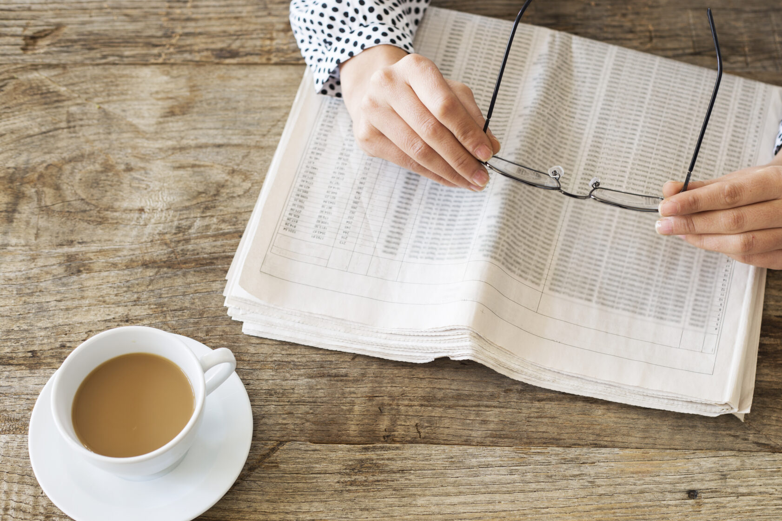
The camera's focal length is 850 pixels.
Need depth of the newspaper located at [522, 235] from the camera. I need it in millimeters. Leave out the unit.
657
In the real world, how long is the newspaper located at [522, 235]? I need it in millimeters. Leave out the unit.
402
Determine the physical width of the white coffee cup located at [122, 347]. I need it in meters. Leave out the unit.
0.094
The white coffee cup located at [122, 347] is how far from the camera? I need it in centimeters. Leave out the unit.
53.9
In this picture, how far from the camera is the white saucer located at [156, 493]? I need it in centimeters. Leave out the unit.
54.7
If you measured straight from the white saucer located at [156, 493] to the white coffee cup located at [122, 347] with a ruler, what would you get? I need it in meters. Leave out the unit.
0.097
